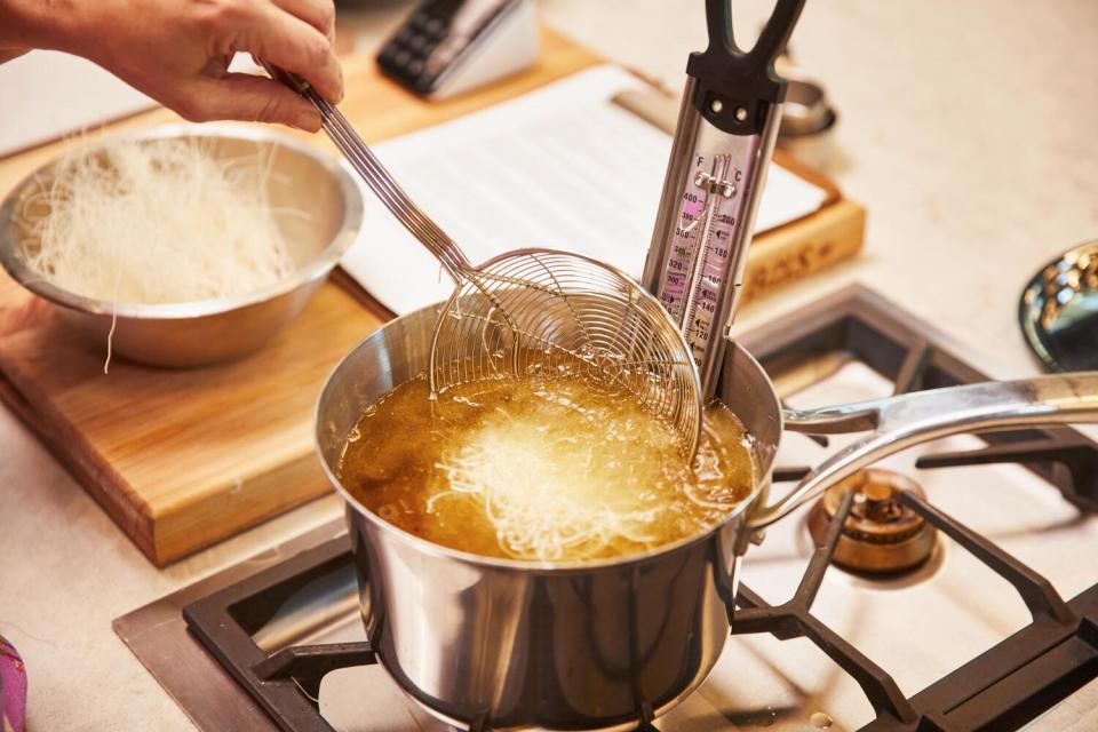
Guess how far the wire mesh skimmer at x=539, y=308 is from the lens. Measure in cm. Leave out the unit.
82.9
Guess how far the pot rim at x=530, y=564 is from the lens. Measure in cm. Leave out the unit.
68.0
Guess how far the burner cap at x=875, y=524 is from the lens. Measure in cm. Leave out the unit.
88.1
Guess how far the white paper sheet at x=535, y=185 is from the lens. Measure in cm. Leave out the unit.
110.6
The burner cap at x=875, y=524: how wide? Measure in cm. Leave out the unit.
5.6
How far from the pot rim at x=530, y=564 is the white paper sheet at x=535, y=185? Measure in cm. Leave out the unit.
46.1
